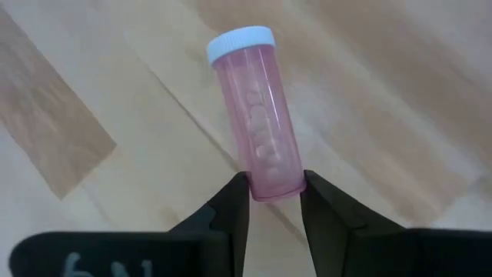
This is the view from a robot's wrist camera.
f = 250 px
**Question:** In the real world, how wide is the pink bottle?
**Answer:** ~0.023 m

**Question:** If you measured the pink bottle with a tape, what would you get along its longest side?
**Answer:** ~0.065 m

